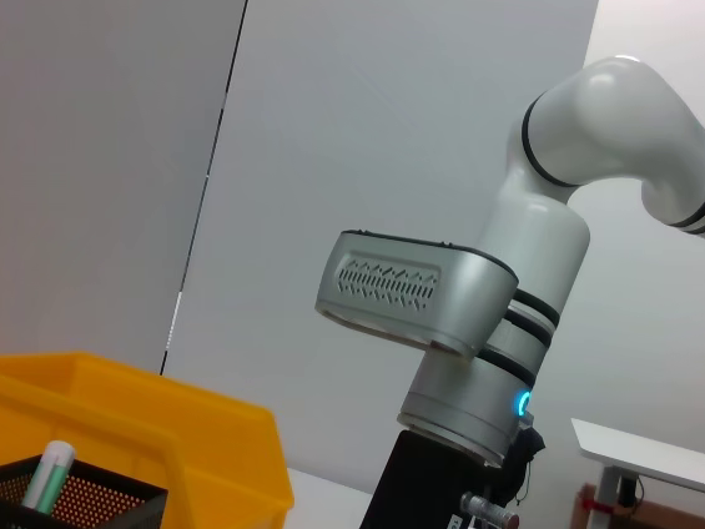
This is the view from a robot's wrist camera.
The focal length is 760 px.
Prompt: From the camera, how far is point (669,444) (feet)? Tell me briefly.
Response: About 7.4 ft from the camera.

Prompt: From the camera, how far is point (174,389) (feet)? Tell me briefly.
Response: About 1.9 ft from the camera.

Prompt: From the camera, how far is point (686,260) (feet)? Tell me briefly.
Response: About 8.0 ft from the camera.

Prompt: From the camera, how far is point (668,321) (feet)? Tell me briefly.
Response: About 8.0 ft from the camera.

Prompt: From the camera, how far is point (620,339) (feet)? Tell me briefly.
Response: About 8.0 ft from the camera.

